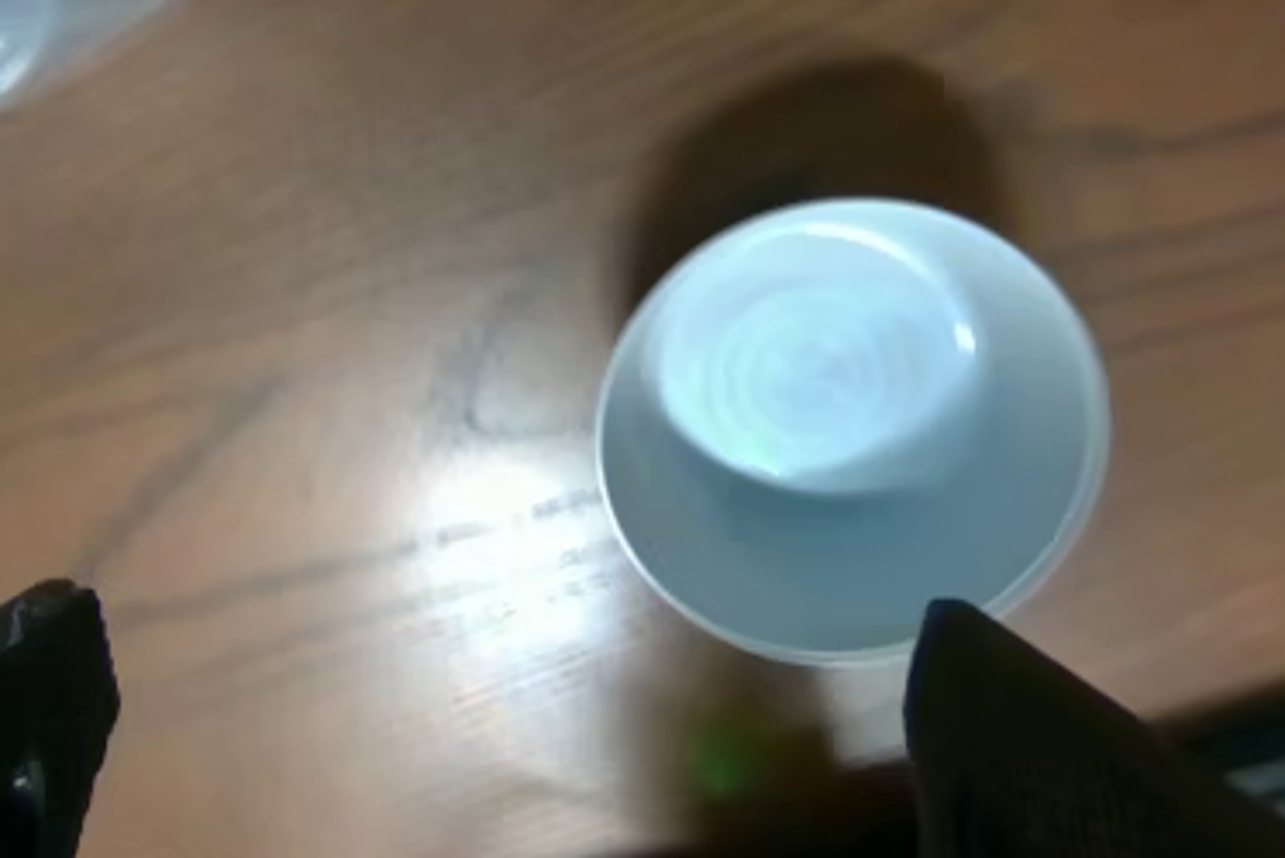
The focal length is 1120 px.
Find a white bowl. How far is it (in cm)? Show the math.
Position in the image: (852, 418)
Opposite edges: (616, 528), (1084, 325)
Size in pixels = √((1084 − 616)² + (528 − 325)²) = 510 px
Real size ≈ 12.8 cm
Depth = focal length × real size ÷ size in pixels = 1120 × 12.8 ÷ 510 = 28.1 cm
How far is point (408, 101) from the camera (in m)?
0.300
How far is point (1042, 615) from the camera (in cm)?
32.1
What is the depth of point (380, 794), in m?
0.358
